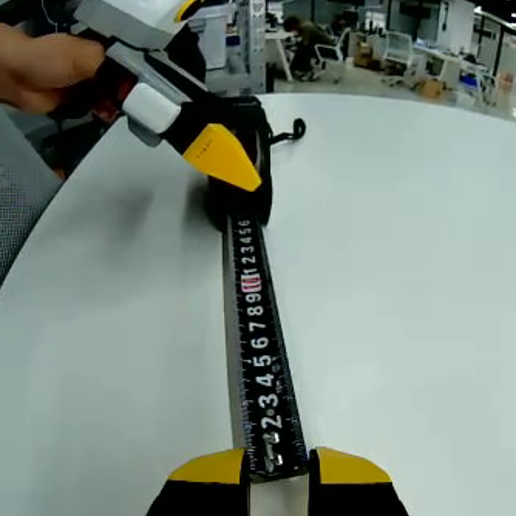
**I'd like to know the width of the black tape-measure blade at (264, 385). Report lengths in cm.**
Approx. 2.2 cm.

